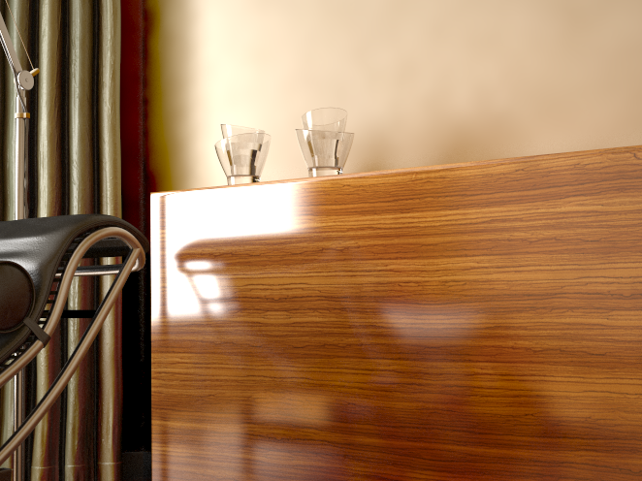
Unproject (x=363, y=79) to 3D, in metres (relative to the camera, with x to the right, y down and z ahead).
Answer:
(0.12, -0.47, 2.49)

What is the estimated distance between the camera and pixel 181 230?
2268 mm

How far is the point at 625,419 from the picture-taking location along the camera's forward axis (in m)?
1.64

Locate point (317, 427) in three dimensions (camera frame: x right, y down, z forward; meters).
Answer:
(-0.01, 0.44, 2.02)

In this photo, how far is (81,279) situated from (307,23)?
3.43 feet

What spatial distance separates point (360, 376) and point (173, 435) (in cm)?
59

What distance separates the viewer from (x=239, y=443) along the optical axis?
7.03 ft

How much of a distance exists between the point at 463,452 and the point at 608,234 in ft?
1.82

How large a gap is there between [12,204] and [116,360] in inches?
22.7

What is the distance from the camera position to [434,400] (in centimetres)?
186

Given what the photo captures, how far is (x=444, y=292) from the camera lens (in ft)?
6.08

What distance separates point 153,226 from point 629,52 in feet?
4.29

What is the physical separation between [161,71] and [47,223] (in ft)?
4.25

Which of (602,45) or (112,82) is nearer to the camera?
(602,45)

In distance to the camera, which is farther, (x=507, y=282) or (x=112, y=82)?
(x=112, y=82)

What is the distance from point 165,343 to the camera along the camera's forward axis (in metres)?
2.29

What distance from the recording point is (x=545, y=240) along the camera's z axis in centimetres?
173

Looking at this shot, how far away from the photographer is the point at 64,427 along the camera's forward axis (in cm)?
267

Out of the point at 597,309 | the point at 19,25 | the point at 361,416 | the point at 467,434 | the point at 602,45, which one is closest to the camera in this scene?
the point at 597,309

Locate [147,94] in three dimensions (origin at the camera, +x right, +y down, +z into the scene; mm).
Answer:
(-594, -502, 2956)

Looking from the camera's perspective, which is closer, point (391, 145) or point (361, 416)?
point (361, 416)

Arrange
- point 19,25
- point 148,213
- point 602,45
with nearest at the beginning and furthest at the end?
point 602,45, point 19,25, point 148,213

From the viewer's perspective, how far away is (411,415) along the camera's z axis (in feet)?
6.20
